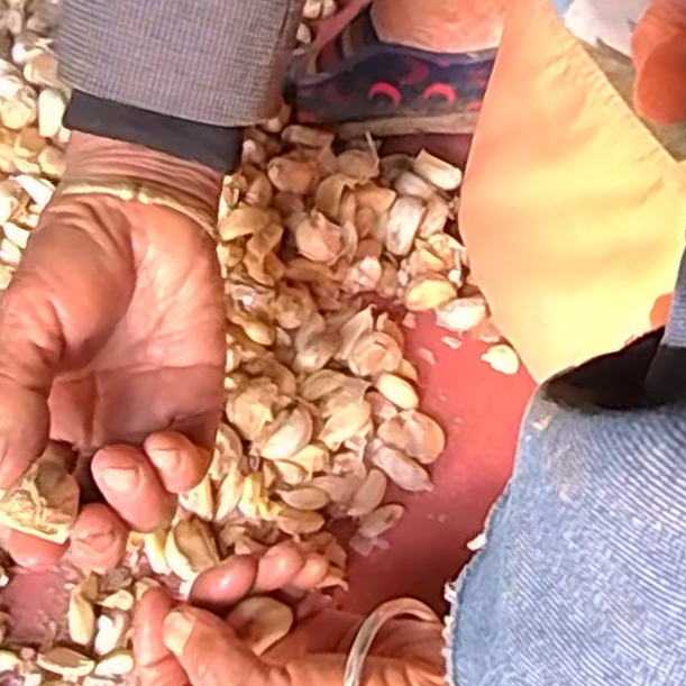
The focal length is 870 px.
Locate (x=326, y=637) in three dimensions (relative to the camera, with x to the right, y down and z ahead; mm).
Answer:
(-6, 110, 319)

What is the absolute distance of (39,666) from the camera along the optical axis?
35.7 cm

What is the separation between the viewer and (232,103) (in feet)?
1.013

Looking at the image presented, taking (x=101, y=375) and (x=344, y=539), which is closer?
(x=101, y=375)

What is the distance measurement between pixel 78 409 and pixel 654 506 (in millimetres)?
241

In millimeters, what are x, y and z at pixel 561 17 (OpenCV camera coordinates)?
(93, -138, 382)

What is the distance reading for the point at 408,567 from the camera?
39.2cm

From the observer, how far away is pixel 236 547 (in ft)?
1.280

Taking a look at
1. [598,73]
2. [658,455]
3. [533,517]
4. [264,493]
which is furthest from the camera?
[264,493]

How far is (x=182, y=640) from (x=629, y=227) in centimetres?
23.5

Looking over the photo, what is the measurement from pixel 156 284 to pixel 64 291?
3.6cm

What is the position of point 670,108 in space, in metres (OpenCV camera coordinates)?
(0.126, -0.090, 0.345)

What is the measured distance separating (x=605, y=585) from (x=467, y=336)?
1.150 feet

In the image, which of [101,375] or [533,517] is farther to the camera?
[101,375]

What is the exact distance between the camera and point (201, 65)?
296 mm

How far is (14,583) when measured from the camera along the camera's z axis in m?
0.379

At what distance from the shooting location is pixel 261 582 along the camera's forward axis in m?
0.310

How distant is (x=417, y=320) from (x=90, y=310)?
23.0cm

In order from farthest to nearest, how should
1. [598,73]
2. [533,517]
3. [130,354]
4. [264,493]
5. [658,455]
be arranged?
[264,493] > [598,73] > [130,354] > [533,517] > [658,455]

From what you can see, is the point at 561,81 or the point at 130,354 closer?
the point at 130,354

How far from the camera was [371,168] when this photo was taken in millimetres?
507

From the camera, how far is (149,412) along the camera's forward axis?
300 millimetres

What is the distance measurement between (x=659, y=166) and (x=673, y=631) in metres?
0.262
